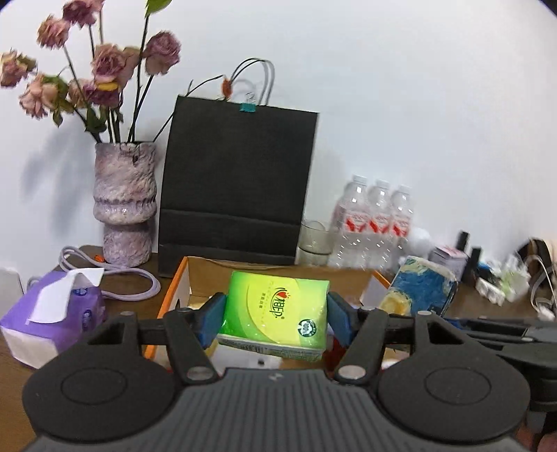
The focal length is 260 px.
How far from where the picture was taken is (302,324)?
13.5 centimetres

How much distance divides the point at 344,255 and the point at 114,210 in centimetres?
49.3

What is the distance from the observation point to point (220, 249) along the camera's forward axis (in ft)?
1.530

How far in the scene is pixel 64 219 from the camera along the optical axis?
504 millimetres

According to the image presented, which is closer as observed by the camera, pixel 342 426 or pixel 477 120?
pixel 342 426

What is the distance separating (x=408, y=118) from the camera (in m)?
0.547

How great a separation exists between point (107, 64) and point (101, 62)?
0.011 m

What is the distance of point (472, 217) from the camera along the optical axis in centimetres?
66.8

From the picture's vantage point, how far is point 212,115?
405 mm

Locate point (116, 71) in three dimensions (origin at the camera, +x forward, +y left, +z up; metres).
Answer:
(0.263, 0.229, 0.230)

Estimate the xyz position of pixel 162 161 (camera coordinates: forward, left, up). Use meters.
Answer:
(0.490, 0.239, 0.149)

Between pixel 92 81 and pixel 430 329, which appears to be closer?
pixel 430 329

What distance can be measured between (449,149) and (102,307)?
2.807 feet

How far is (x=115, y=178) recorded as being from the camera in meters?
0.385

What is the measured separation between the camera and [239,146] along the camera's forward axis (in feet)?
1.395

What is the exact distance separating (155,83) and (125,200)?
270 millimetres

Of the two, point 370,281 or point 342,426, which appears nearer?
point 342,426
